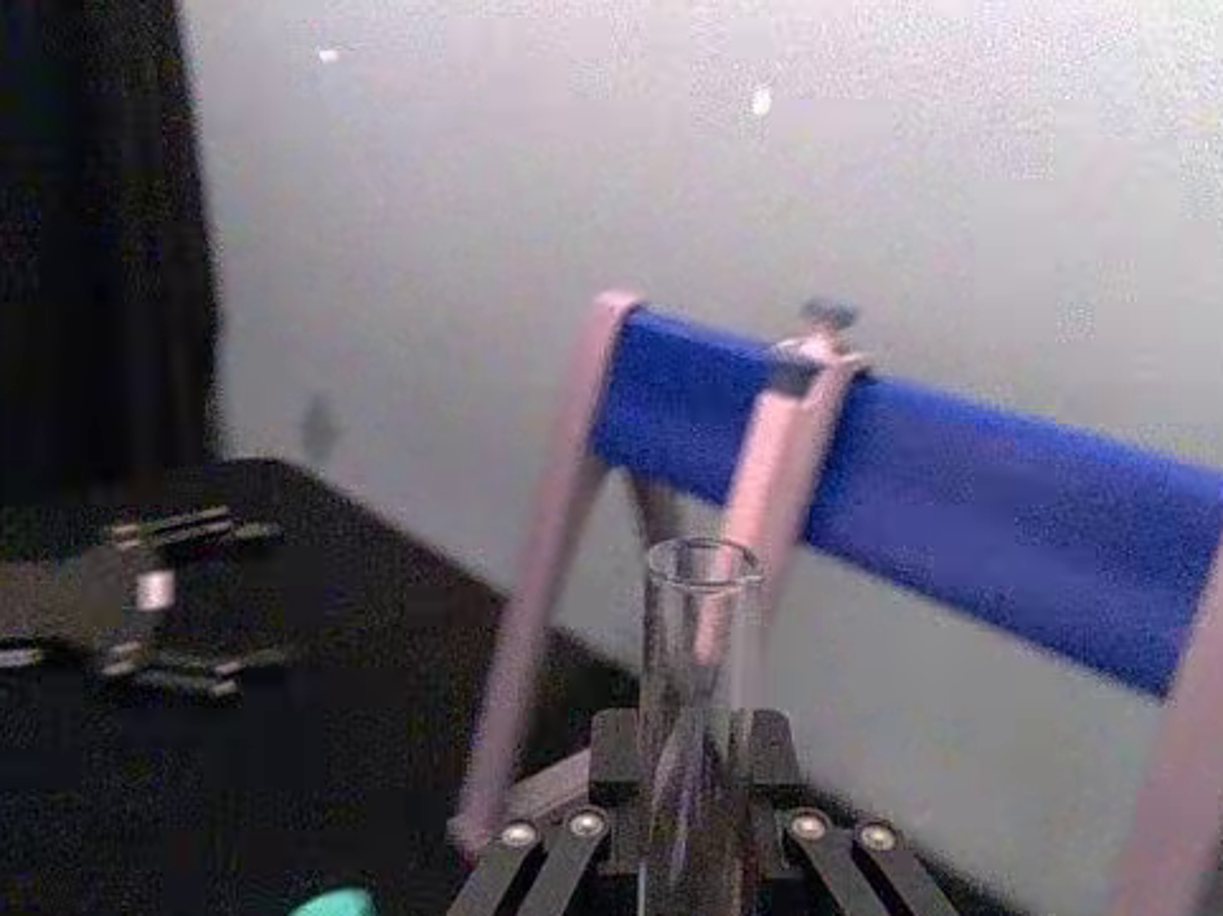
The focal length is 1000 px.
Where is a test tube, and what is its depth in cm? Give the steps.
Position in the image: (676, 894)
Endpoints: (641, 738), (747, 742)
Size in pixels = √((747 − 641)² + (742 − 738)²) = 106 px
Actual size ≈ 1.5 cm
Depth = focal length × actual size ÷ size in pixels = 1000 × 1.5 ÷ 106 = 14.2 cm
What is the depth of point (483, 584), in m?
0.754
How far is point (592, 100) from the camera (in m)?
0.589
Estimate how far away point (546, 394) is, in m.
0.673
